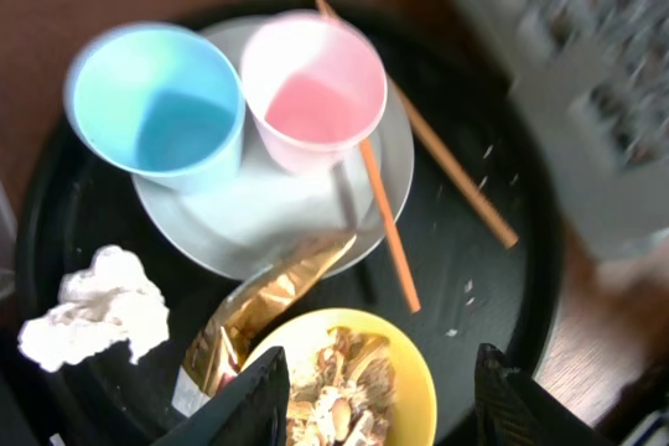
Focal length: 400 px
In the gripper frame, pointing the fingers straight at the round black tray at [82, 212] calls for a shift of 19 cm left and 3 cm down.
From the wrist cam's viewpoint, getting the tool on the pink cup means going up.
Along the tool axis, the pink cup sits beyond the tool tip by 18 cm.
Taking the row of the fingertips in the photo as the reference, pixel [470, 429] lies below it.
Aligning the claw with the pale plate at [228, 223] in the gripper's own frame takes 11 cm left and 5 cm down.
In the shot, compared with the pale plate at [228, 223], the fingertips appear lower.
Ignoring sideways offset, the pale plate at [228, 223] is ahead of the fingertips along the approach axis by 17 cm.
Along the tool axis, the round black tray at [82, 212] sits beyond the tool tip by 16 cm.
